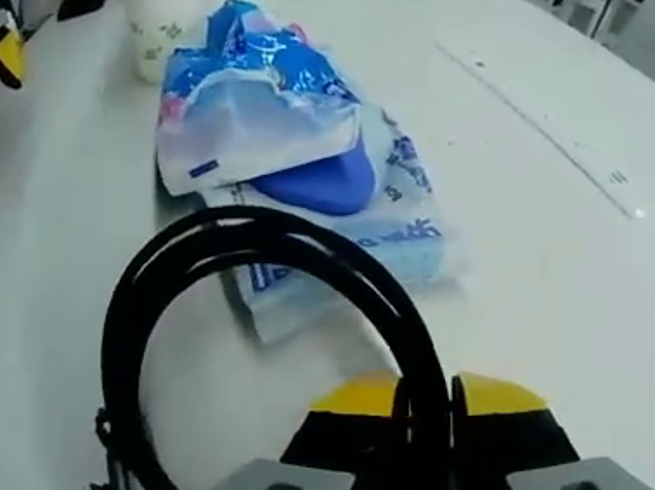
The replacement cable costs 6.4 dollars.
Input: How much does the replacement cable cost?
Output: 6.4 dollars
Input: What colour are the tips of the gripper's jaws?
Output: Yellow
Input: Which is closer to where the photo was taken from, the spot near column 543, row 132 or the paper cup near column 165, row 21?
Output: The paper cup.
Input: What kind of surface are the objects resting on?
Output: They are resting on a smooth white table.
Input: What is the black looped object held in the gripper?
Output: A coiled cable
